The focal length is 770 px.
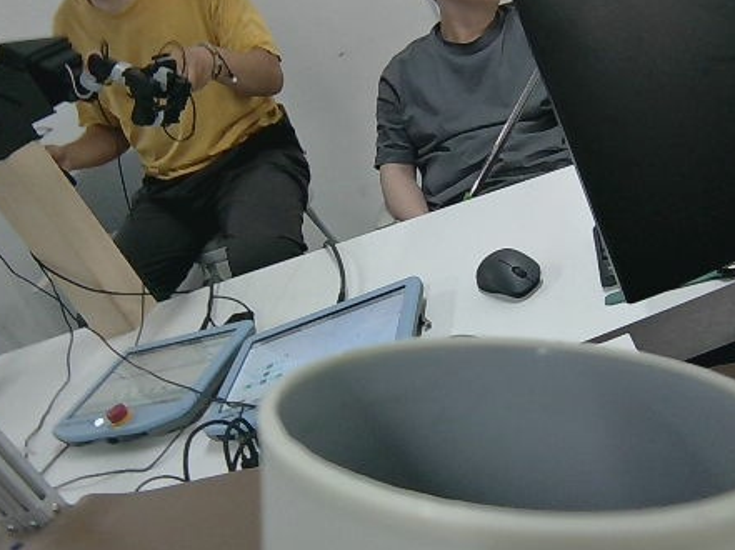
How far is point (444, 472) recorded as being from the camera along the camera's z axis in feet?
0.52

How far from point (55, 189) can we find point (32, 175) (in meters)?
0.05

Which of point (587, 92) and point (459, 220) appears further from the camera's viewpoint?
point (459, 220)

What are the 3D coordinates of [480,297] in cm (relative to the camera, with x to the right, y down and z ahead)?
(15.3, 3.0, 103.1)

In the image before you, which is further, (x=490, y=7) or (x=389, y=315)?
(x=490, y=7)

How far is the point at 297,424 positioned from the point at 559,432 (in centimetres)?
5.4

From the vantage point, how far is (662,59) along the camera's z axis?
0.53 m

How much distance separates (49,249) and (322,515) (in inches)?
60.34

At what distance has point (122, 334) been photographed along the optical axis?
5.155 ft

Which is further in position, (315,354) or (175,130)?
(175,130)

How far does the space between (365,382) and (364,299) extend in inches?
38.01

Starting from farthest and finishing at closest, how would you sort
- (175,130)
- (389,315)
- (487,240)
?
(175,130) > (487,240) > (389,315)

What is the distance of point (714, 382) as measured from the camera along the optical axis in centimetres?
12.9

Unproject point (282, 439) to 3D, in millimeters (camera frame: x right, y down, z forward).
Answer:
(-12, 23, 110)

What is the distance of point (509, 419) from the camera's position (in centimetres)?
15.6

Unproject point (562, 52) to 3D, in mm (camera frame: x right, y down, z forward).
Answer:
(134, -153, 518)

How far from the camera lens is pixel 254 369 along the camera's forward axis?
1105mm

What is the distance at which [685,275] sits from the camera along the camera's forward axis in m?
0.61

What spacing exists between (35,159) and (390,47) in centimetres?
133.8

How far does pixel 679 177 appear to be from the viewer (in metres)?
0.57

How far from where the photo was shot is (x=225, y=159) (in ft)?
6.15

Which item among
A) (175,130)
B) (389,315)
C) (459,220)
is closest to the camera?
(389,315)

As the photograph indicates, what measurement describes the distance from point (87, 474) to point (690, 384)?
3.732 ft
